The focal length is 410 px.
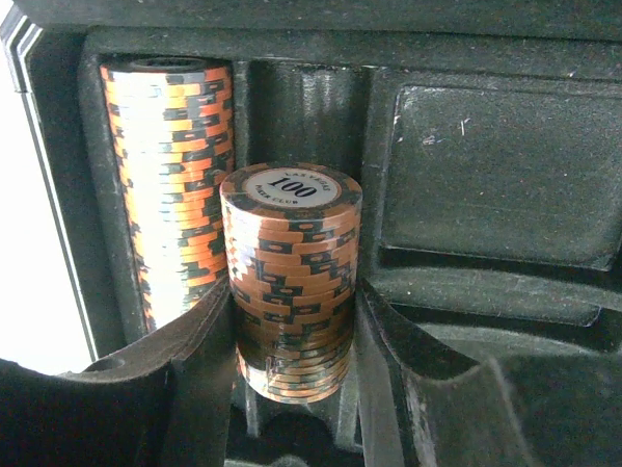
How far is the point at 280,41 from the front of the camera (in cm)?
10.9

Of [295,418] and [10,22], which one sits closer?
[10,22]

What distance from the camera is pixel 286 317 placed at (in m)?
0.113

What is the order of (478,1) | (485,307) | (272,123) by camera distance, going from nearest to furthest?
1. (478,1)
2. (272,123)
3. (485,307)

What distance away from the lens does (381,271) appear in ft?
0.516

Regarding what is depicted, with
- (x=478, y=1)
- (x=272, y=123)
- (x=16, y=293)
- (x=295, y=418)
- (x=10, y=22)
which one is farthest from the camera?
(x=16, y=293)

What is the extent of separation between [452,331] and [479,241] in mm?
40

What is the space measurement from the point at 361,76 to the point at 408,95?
0.071ft

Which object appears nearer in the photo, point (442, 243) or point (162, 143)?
point (162, 143)

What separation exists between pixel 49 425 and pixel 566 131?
16.1 centimetres

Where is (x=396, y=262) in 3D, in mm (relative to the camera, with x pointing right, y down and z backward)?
(34, 11, -161)

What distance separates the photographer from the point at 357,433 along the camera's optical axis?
197 millimetres

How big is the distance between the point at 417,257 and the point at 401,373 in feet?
0.314

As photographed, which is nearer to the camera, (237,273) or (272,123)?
(237,273)

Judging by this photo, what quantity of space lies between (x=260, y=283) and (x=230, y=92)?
64 mm

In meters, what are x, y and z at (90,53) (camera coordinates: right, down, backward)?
(-0.067, -0.055, -0.124)

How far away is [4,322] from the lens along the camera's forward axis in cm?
26.1

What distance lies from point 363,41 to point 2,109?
17.0 cm

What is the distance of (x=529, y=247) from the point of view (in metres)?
0.160

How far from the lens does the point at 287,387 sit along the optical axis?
12.6 centimetres

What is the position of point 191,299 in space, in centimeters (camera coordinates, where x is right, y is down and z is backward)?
(-4.4, 2.4, -15.0)

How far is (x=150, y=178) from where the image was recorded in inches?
5.08

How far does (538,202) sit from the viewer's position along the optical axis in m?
0.152
